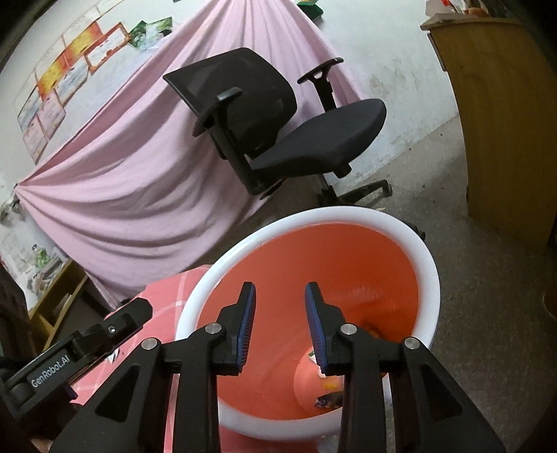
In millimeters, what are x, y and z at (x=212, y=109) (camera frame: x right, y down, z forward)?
(-144, -276, 407)

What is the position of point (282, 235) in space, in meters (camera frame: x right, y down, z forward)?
(0.008, 0.004, 0.309)

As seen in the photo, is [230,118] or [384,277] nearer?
[384,277]

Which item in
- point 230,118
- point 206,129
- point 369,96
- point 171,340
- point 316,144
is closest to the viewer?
point 171,340

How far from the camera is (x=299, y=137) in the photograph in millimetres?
608

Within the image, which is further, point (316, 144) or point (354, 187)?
point (354, 187)

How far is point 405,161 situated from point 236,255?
4.206ft

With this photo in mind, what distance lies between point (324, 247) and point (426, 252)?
15.2 centimetres

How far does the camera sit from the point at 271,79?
0.736m

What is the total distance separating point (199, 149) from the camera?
2.815 ft

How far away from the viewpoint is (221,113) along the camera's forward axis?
44.3 cm

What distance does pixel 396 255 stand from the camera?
0.196 m

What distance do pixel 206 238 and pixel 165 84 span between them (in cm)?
77.9

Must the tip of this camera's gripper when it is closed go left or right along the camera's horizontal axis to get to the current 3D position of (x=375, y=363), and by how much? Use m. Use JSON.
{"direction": "right", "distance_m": 0.032}

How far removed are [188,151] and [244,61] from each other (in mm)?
476

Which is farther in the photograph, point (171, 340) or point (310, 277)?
point (310, 277)

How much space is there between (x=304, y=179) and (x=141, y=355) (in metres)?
1.127

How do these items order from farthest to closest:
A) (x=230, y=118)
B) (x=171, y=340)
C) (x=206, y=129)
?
(x=230, y=118) → (x=206, y=129) → (x=171, y=340)

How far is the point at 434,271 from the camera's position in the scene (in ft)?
0.442

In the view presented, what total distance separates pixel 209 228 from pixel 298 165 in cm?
67.1

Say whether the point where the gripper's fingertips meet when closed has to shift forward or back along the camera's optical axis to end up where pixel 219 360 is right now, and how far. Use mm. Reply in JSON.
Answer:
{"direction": "back", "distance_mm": 65}

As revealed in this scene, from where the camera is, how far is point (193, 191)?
932 millimetres

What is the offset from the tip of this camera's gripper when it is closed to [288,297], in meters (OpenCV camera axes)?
(0.017, 0.061, 0.180)

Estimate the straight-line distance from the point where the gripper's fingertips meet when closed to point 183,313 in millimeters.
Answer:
170

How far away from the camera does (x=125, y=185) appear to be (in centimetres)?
80.8

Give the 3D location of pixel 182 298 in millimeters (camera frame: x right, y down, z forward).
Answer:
(-137, 95, 278)

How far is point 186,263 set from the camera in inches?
40.31
